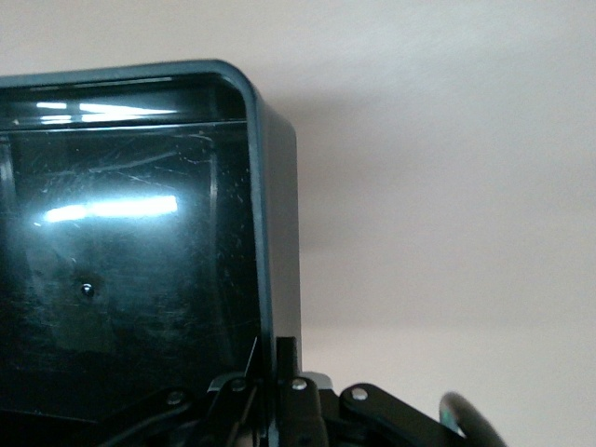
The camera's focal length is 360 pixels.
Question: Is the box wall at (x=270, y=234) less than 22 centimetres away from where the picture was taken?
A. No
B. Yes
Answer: B

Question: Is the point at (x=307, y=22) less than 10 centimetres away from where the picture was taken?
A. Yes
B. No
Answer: B

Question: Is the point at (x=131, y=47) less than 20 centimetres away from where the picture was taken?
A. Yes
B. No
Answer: B

